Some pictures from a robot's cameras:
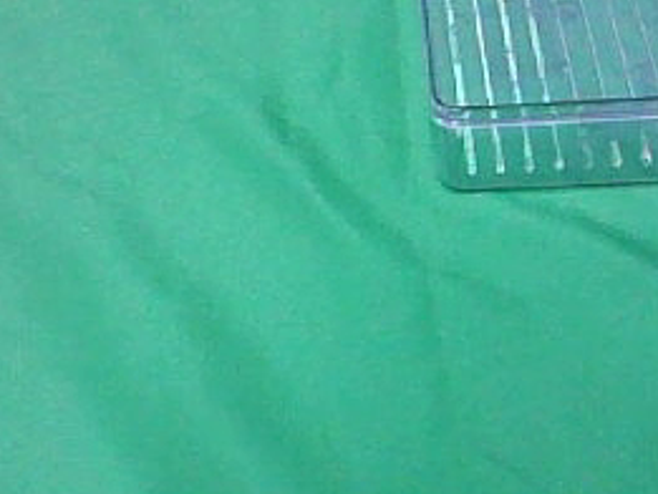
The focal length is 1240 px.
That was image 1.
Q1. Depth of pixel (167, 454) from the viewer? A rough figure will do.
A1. I'd estimate 39 cm.

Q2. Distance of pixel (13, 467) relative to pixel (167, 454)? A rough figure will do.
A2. Somewhere around 5 cm.

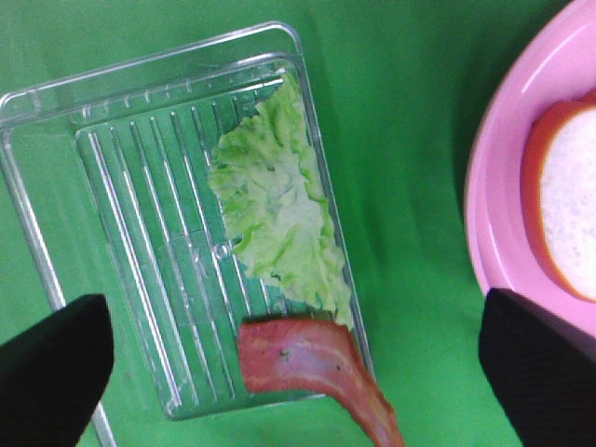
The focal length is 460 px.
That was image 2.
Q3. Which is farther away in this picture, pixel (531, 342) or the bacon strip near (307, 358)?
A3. Probably the bacon strip near (307, 358).

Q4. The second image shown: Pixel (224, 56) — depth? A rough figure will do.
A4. 23 cm, roughly.

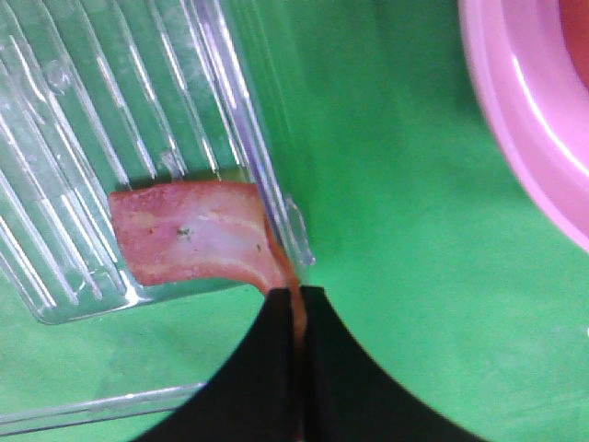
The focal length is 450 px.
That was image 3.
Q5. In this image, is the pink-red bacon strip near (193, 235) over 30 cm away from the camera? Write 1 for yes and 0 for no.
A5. 0

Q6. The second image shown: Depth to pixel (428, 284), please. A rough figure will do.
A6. Around 24 cm.

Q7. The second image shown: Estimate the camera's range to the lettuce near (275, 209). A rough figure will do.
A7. About 24 cm.

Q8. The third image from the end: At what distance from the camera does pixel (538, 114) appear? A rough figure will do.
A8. 42 cm, roughly.

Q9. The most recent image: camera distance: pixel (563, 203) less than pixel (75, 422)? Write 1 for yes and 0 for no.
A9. 1

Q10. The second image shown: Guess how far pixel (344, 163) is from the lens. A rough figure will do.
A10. Around 23 cm.

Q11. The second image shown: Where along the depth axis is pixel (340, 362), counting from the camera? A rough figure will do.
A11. About 24 cm from the camera.

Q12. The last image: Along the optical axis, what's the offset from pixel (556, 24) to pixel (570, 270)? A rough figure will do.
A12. About 5 cm further away.

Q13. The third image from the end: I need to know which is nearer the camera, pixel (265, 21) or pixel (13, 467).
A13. Pixel (13, 467).

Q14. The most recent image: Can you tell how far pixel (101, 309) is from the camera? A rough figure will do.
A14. Looks like 19 cm.

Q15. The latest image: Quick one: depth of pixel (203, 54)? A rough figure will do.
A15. Maybe 14 cm.

